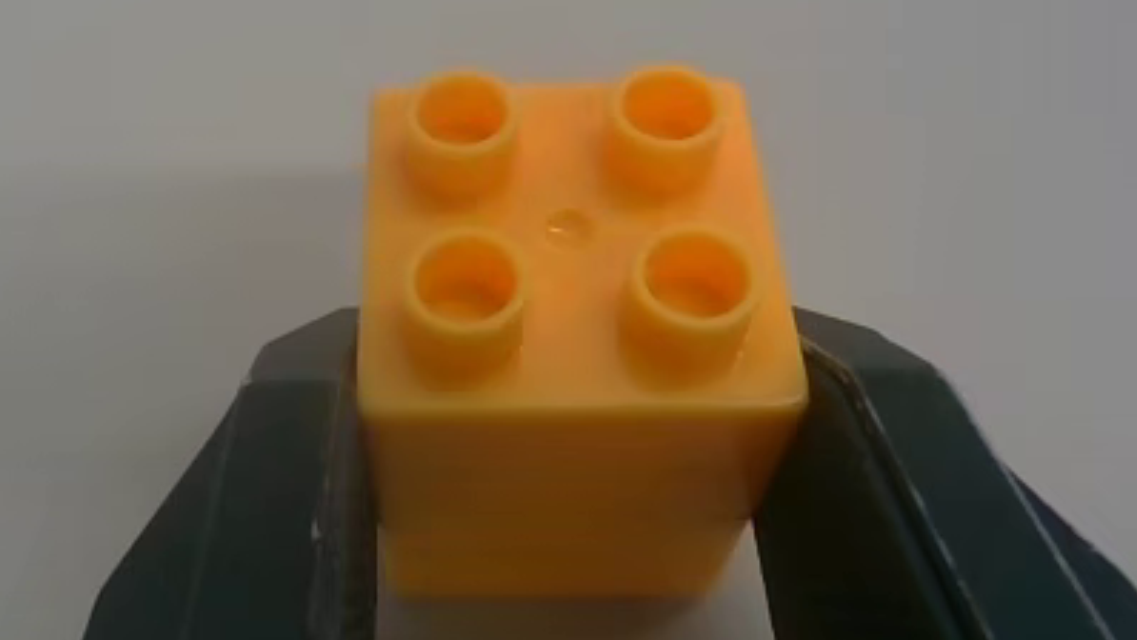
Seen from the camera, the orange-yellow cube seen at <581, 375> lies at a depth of 3.0 in.
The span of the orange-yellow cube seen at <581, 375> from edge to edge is 1.2 in.
